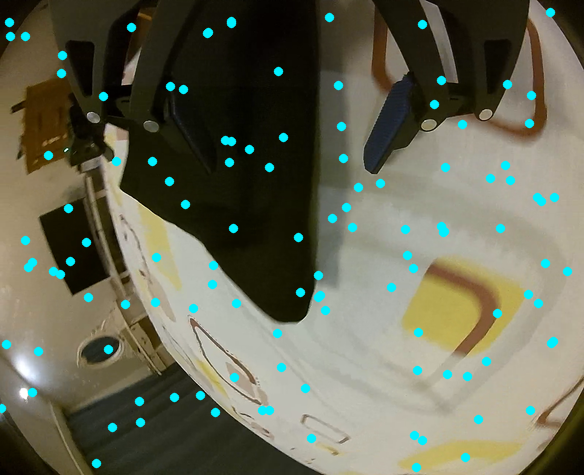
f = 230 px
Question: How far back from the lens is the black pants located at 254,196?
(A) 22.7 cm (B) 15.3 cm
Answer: (B)

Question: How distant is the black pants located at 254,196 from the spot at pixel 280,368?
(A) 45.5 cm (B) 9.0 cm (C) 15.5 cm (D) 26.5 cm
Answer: (D)

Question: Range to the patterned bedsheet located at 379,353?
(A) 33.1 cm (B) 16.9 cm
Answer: (B)

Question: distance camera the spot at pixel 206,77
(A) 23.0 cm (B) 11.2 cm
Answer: (B)

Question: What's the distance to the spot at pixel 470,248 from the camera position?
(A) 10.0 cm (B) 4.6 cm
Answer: (A)

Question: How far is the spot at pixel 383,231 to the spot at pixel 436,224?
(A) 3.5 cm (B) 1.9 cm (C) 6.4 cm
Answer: (A)

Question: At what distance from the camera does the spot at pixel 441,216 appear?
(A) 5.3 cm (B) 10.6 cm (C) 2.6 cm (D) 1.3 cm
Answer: (B)

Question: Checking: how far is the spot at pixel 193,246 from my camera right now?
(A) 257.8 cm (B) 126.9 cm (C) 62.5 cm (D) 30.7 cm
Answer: (D)

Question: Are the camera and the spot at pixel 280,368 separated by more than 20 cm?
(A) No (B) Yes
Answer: (B)

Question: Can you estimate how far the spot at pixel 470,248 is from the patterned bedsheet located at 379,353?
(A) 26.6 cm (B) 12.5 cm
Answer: (B)

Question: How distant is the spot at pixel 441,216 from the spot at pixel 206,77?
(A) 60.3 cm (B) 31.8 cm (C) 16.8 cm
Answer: (C)

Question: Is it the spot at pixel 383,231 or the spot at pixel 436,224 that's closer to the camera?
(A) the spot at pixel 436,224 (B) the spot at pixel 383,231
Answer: (A)

